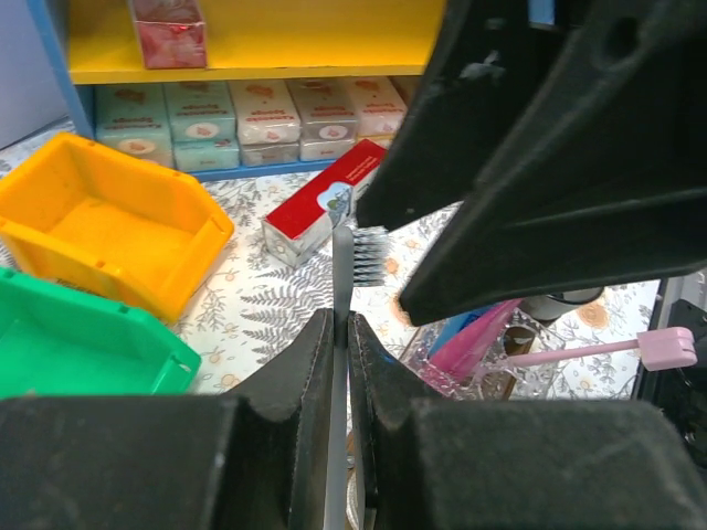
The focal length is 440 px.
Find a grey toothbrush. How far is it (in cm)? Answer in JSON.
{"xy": [359, 248], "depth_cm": 13.7}
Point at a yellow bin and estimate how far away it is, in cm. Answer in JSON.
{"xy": [112, 223], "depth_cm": 44.7}
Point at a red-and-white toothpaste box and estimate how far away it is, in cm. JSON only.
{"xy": [298, 226], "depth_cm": 43.4}
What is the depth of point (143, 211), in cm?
45.1
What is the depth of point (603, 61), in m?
0.086
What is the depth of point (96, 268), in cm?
33.2
